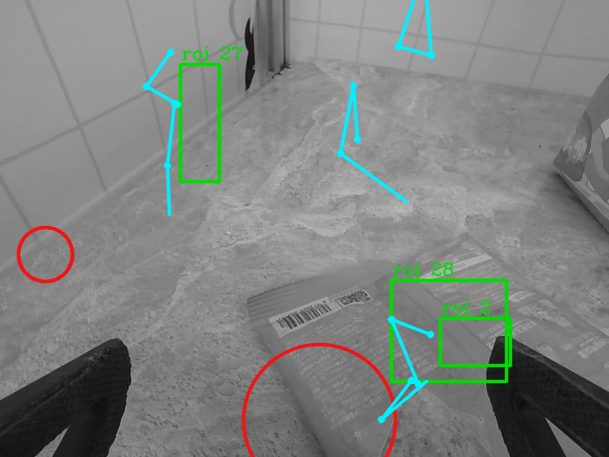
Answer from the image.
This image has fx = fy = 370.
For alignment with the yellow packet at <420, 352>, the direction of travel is right.
